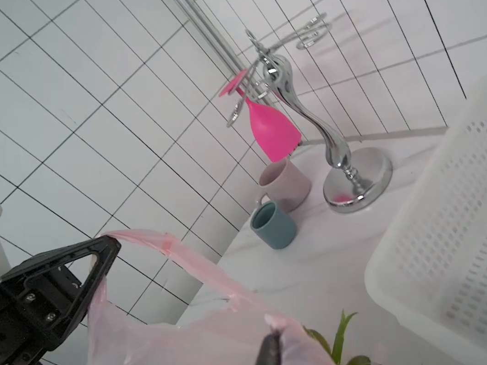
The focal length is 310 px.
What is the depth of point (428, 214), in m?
0.379
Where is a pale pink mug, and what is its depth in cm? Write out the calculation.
Pixel: (285, 185)
Edges: (262, 171), (296, 206)
Span in the image = sqrt((296 - 262)^2 + (206 - 171)^2) = 49 px
True span: about 11.7 cm
Depth = focal length * true span / span in the image = 310 * 11.7 / 49 = 74.0 cm
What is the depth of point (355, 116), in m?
0.730
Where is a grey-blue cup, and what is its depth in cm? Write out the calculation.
Pixel: (273, 225)
Edges: (256, 210), (291, 241)
Span in the image = sqrt((291 - 256)^2 + (241 - 210)^2) = 47 px
True span: about 9.9 cm
Depth = focal length * true span / span in the image = 310 * 9.9 / 47 = 65.3 cm
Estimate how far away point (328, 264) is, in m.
0.544
